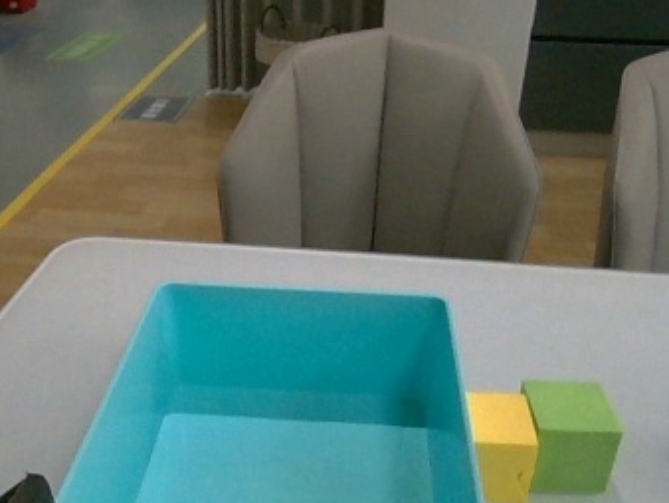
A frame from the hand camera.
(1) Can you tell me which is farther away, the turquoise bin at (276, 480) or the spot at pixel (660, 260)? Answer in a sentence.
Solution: Of the two, the turquoise bin at (276, 480) and the spot at pixel (660, 260), the farther is the spot at pixel (660, 260).
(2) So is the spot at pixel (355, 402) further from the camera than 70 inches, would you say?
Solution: No.
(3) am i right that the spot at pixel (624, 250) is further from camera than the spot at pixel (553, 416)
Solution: Yes.
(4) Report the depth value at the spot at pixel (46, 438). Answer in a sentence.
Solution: The picture puts the spot at pixel (46, 438) at a depth of 24.7 inches.
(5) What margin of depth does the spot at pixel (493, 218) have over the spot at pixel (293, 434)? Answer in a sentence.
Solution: With the spot at pixel (293, 434) set to zero depth, the spot at pixel (493, 218) sits at 14.9 inches.
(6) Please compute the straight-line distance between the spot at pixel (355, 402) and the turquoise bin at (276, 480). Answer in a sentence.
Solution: In the real scene, the spot at pixel (355, 402) and the turquoise bin at (276, 480) are separated by 4.5 inches, point to point.
